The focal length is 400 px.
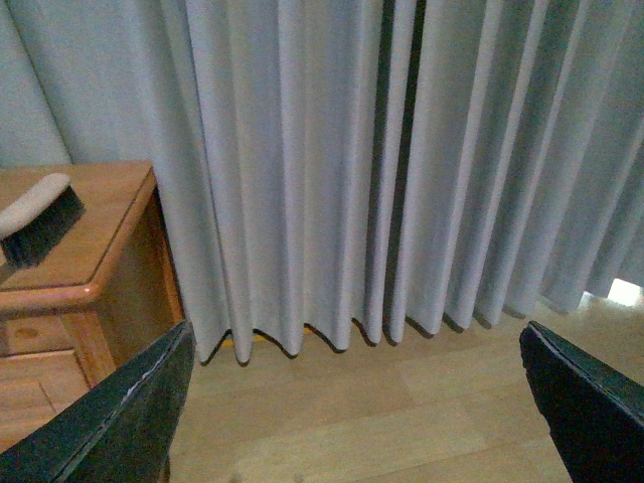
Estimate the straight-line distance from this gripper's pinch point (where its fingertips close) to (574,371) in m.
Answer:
0.048

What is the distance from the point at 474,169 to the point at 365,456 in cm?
64.2

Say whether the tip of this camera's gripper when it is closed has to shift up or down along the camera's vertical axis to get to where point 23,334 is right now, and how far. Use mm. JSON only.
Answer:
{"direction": "down", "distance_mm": 85}

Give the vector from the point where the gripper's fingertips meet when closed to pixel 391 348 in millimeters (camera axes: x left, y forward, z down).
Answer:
(-174, 940, 244)

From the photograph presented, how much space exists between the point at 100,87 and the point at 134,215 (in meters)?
0.270

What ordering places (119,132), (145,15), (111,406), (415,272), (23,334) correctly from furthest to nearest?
(415,272), (119,132), (145,15), (23,334), (111,406)

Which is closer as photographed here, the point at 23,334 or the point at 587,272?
the point at 23,334

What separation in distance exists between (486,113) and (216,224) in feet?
1.926

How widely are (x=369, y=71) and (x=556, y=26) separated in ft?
1.165

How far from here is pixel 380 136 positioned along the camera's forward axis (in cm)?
75.6

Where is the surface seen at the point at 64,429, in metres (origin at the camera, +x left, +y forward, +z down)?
(0.043, 0.066, 0.030)

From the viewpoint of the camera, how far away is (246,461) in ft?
2.596

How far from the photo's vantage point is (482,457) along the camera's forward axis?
791mm

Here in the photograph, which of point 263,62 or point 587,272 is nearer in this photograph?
point 263,62

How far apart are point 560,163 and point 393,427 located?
0.676 m

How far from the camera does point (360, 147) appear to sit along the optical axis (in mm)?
748

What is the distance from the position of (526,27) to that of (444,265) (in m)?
0.493

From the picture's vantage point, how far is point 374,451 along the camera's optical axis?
814 millimetres

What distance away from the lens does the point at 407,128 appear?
0.777 meters

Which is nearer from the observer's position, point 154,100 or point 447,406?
point 154,100

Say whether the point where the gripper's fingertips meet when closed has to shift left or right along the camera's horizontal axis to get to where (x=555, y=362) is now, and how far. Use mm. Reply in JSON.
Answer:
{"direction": "right", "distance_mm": 43}

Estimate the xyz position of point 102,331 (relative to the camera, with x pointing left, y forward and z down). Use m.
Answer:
(0.274, 0.495, 0.106)

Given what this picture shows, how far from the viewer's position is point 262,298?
941 mm

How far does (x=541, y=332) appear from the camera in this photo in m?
0.093

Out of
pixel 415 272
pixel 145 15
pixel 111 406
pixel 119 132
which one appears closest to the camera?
pixel 111 406

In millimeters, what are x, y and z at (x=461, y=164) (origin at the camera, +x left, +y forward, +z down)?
(-278, 798, -163)

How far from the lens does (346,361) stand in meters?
1.005
